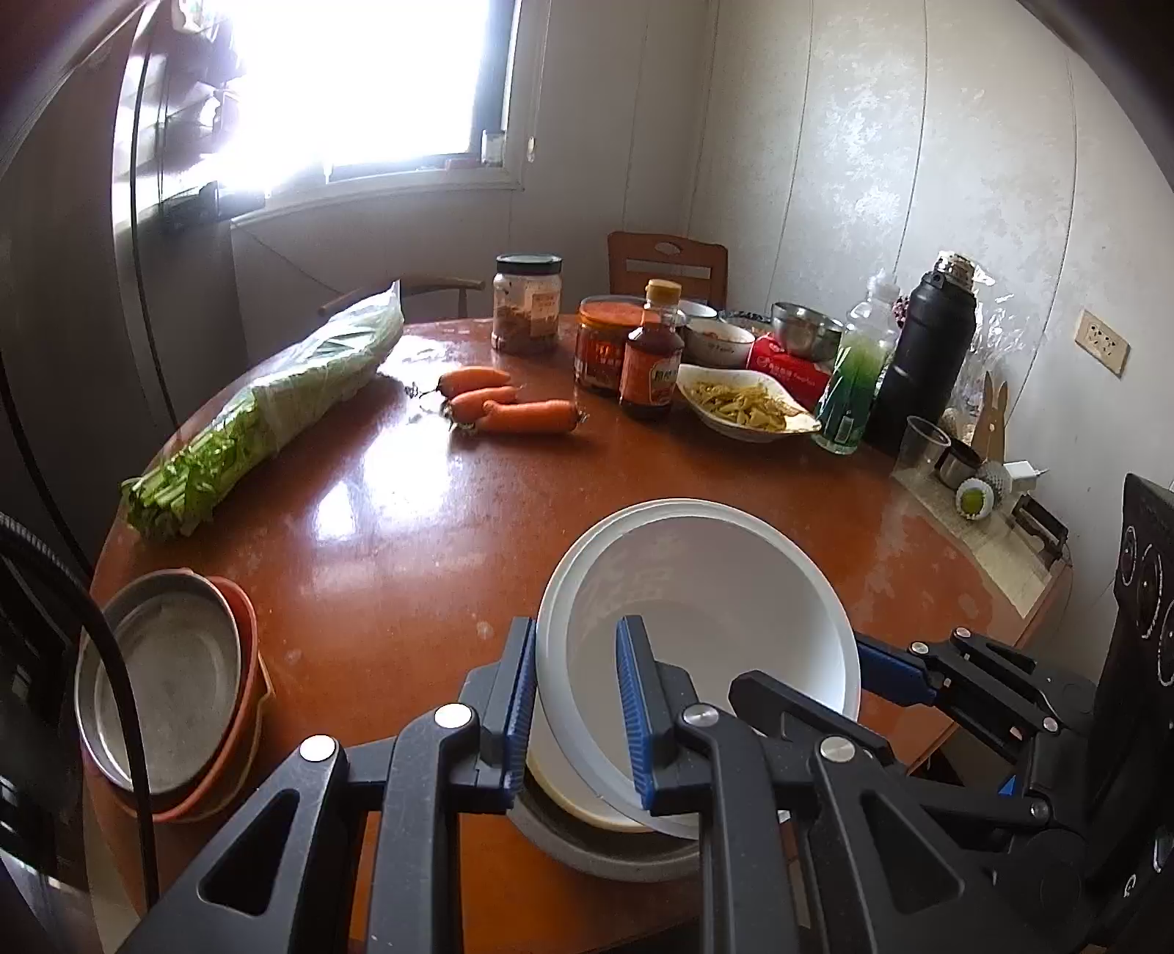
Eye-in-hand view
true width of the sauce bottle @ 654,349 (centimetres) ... 5.9
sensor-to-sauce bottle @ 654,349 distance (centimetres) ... 44.0
